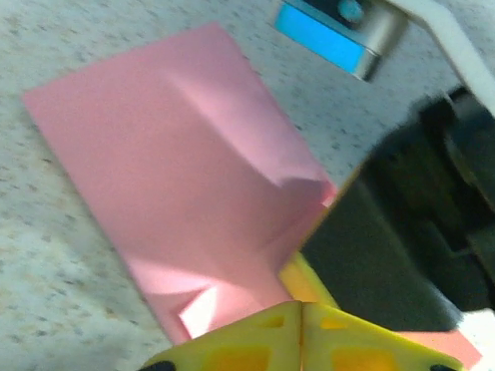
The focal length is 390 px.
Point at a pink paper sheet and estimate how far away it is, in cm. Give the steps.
Pixel: (198, 177)
Edge pixels: (104, 229), (285, 116)
Apparent span = √((285 − 104)² + (229 − 116)²) = 213 px
Physical span ≈ 9.6 cm
Distance = focal length × physical span / apparent span = 390 × 9.6 / 213 = 17.6 cm
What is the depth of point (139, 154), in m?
0.169
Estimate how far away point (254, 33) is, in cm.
20.6
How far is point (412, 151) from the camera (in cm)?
11.3
